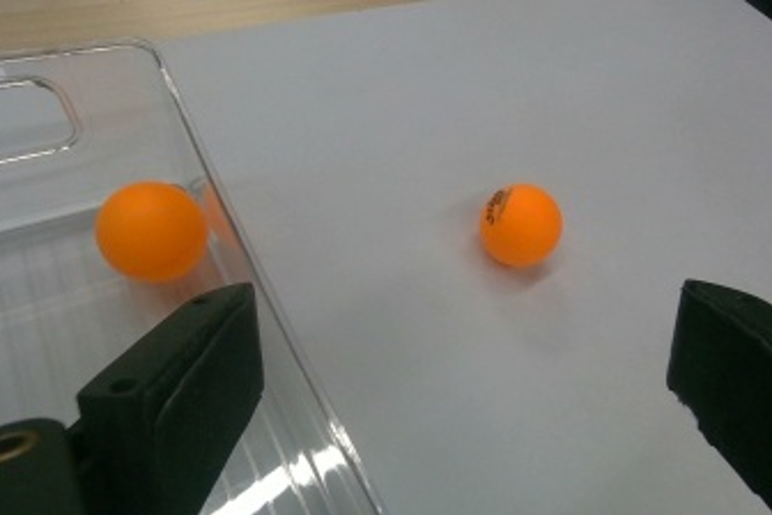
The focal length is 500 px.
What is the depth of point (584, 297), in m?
0.255
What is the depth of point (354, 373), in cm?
21.0
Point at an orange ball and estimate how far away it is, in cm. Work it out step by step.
Pixel: (150, 224)
Edge pixels: (150, 182), (150, 281)
Apparent size = 281 - 182 = 99 px
Physical size: about 3.8 cm
Depth = focal length * physical size / apparent size = 500 * 3.8 / 99 = 19.2 cm
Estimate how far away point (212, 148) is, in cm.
26.2
